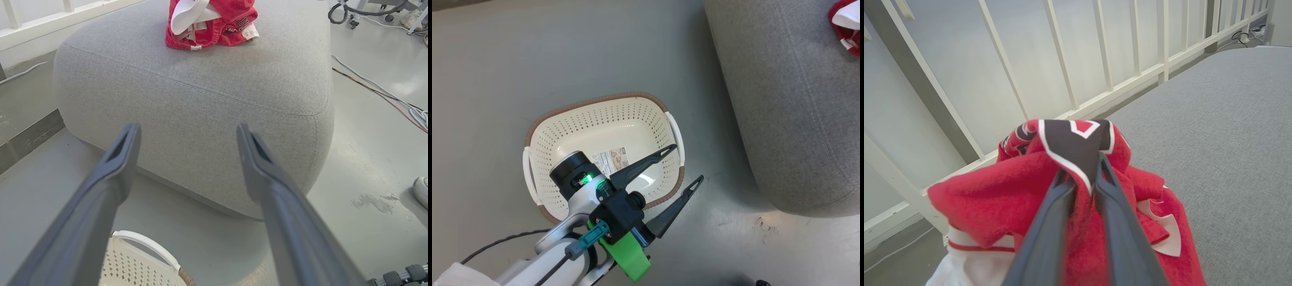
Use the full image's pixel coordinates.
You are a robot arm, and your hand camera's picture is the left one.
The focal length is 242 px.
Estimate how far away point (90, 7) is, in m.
0.84
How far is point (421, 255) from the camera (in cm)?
52.1
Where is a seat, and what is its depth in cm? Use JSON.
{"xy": [186, 91], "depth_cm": 37.4}
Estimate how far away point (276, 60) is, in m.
0.41
